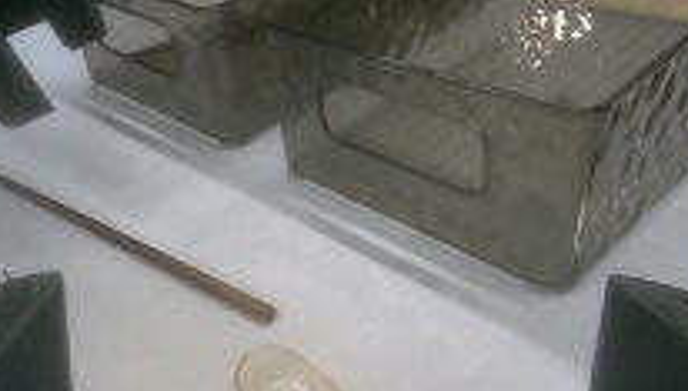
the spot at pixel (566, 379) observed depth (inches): 9.7
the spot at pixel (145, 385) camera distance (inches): 9.9
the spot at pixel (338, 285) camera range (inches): 11.4
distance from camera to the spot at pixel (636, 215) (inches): 11.9
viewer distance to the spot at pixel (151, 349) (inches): 10.5
